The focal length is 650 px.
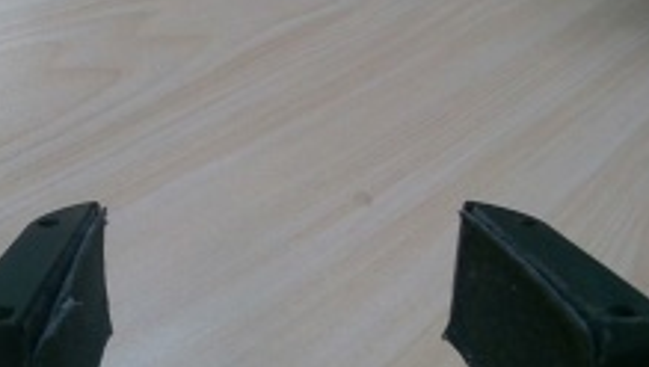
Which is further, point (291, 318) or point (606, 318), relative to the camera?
point (291, 318)

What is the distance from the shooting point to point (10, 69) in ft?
0.662

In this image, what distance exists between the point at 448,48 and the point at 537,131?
0.052 meters

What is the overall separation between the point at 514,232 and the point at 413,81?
18.0 centimetres

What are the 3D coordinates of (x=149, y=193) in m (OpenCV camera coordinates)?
(-0.053, 0.003, 0.190)

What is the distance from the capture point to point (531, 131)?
0.273m

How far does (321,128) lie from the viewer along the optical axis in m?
0.234

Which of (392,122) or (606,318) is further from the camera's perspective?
(392,122)

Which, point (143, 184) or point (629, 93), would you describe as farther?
point (629, 93)

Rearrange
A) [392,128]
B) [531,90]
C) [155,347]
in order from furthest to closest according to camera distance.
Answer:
[531,90] → [392,128] → [155,347]

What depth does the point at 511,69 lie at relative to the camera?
298mm

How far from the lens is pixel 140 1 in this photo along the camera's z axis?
245mm

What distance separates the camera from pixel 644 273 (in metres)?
0.240

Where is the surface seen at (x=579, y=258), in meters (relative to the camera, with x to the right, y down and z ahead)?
(0.032, 0.010, 0.087)

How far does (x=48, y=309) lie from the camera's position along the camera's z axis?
70 mm

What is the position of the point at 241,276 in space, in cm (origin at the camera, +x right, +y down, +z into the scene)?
(-2.4, 2.7, 18.3)

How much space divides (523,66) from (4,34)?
217mm

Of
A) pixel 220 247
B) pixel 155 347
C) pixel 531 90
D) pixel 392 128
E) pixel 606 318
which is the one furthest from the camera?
pixel 531 90

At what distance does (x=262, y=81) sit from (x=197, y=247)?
0.263 feet

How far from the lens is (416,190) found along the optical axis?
229 mm

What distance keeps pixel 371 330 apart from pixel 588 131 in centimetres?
15.1

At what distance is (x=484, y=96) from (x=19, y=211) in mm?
189

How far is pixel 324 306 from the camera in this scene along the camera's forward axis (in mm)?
186
